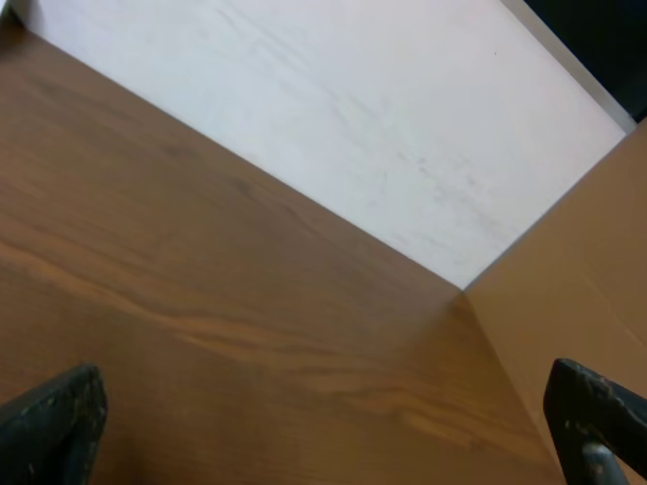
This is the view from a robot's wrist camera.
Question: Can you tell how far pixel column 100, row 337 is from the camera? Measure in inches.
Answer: 10.4 inches

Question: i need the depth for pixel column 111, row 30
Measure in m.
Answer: 0.481 meters

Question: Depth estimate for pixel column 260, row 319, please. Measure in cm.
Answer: 37.1 centimeters

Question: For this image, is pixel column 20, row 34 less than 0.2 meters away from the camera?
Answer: no

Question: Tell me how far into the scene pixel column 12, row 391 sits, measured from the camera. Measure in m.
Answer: 0.214 meters

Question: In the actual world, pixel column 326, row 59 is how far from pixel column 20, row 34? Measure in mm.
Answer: 333 millimeters

